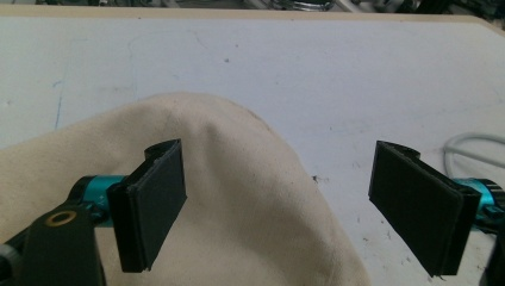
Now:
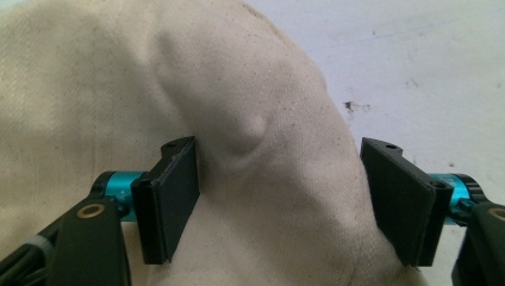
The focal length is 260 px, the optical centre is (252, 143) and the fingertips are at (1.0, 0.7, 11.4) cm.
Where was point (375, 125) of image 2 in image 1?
[333, 193]
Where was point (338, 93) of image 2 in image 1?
[308, 170]
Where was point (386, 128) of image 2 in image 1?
[340, 195]
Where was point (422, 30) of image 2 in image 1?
[362, 129]
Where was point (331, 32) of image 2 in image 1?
[302, 126]
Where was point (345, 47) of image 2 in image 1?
[312, 137]
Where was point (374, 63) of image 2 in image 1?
[331, 150]
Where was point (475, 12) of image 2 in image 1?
[395, 119]
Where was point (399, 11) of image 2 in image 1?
[347, 114]
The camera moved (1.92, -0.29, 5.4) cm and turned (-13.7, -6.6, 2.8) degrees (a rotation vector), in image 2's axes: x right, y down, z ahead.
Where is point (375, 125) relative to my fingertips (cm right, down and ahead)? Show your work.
Match in image 1: (333, 193)
Lens distortion: small
Without the rotation = (333, 193) rotated by (13.7, 6.6, -2.8) degrees = (367, 126)
Parallax in x = 367 - 375 = -8 px, too small to triangulate
Estimated depth ≈ 12.6 cm
Right of the camera = (x - centre x) × depth / focal length = (375 - 252) × 12.6 / 260 = 6.0 cm
Down from the camera = (y - centre y) × depth / focal length = (125 - 143) × 12.6 / 260 = -0.9 cm
From the fingertips = (right, down, depth) - fingertips = (6.0, -0.9, 12.6) - (1.0, 0.7, 11.4) = (5.0, -1.6, 1.2) cm
If I closed now, would that point be between the fingertips? no
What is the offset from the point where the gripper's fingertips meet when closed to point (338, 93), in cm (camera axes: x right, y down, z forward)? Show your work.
Match in image 1: (308, 170)
Lens distortion: small
Without the rotation = (308, 170) rotated by (13.7, 6.6, -2.8) degrees = (341, 104)
Parallax in y = 104 - 93 = 11 px
Pixels from centre = 104 - 143 = -39 px
Depth = (focal length × move down - pixels from centre × move ahead) / parallax = (260 × (-0.29) - (-39) × 5.4) / 11 = (-75.4 - (-210.6)) / 11 = 135.2 / 11 = 12.3 cm
Right of the camera = (x - centre x) × depth / focal length = (338 - 252) × 12.3 / 260 = 4.1 cm
Down from the camera = (y - centre y) × depth / focal length = (93 - 143) × 12.3 / 260 = -2.4 cm
From the fingertips = (right, down, depth) - fingertips = (4.1, -2.4, 12.3) - (1.0, 0.7, 11.4) = (3.1, -3.1, 0.9) cm
If I closed now, would that point be between the fingertips? no
